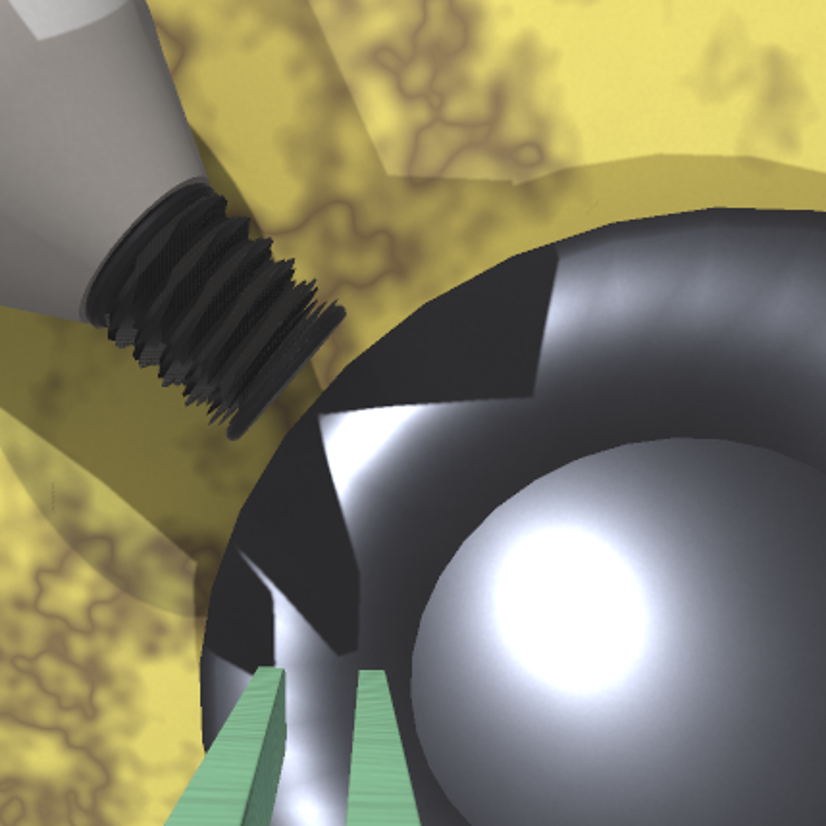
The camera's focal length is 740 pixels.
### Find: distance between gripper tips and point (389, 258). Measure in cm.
7.6

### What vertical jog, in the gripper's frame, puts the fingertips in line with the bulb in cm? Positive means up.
7.9

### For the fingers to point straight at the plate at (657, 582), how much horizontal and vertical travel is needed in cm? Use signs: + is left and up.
(-6.1, 1.1)

